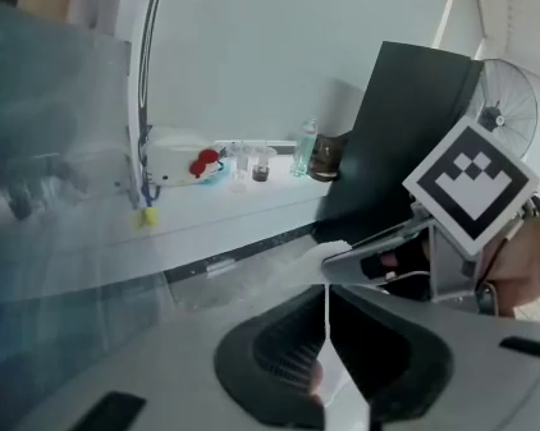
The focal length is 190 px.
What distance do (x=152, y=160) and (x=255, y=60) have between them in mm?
488

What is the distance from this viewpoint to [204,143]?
584 millimetres

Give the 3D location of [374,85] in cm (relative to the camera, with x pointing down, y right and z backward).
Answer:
(-51.5, 38.5, -57.2)

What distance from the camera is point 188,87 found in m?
0.573

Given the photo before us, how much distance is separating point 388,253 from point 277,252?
35.22 inches

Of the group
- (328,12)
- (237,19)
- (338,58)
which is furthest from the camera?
(338,58)

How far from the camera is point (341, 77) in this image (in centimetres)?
76.2

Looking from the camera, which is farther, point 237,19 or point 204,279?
point 204,279

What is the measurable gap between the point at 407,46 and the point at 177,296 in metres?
1.285

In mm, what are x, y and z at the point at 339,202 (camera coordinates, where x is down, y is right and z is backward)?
(-58, 334, -890)

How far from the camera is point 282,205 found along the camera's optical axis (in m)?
0.845

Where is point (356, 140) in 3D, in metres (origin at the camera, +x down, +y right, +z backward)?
(-0.321, 0.357, -0.717)

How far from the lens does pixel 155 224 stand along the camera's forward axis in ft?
1.764

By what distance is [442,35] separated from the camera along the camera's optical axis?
0.760 metres

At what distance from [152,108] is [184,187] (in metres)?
0.285

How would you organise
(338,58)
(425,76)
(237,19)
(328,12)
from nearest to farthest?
(425,76), (237,19), (328,12), (338,58)

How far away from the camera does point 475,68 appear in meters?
0.249

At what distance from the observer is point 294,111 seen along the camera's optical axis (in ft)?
2.627

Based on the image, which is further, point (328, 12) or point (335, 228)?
point (335, 228)

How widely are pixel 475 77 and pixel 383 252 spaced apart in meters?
0.654

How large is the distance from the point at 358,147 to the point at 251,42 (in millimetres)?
589

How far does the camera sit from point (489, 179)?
6.1 centimetres
